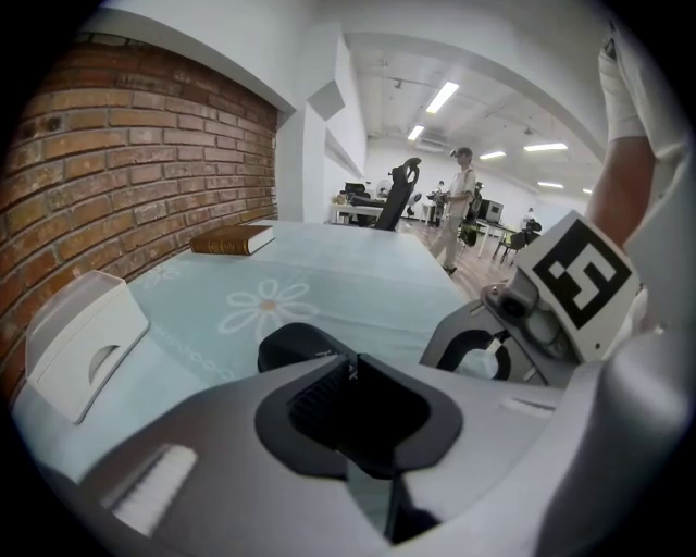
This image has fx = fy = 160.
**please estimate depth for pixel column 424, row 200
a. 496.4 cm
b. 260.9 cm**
a

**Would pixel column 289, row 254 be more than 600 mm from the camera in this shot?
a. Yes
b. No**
b

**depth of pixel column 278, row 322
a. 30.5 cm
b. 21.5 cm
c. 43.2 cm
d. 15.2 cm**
b

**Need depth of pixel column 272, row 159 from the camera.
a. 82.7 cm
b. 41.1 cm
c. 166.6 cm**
a

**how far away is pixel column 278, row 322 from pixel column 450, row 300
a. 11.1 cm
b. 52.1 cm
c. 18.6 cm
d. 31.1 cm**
d

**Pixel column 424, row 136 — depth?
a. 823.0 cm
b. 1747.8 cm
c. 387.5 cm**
c

